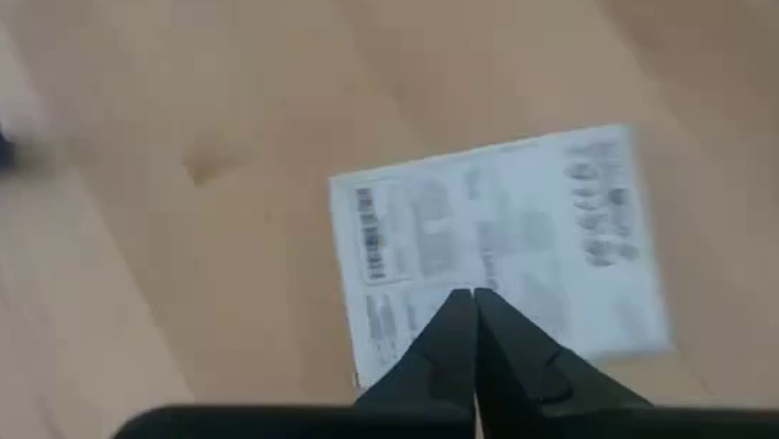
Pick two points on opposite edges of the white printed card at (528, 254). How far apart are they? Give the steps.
Physical size ≈ 11.9 cm
Endpoints: (342, 286), (648, 235)
Size in pixels = √((648 - 342)² + (286 - 235)²) = 310 px
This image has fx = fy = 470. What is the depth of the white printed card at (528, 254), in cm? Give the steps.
Distance from the camera = focal length · physical size / size in pixels = 470 · 11.9 / 310 = 18.0 cm
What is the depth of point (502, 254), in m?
0.179
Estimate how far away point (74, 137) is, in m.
0.215
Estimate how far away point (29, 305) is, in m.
0.214
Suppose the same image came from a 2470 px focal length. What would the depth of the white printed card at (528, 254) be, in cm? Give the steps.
Distance from the camera = focal length · physical size / size in pixels = 2470 · 11.9 / 310 = 94.8 cm
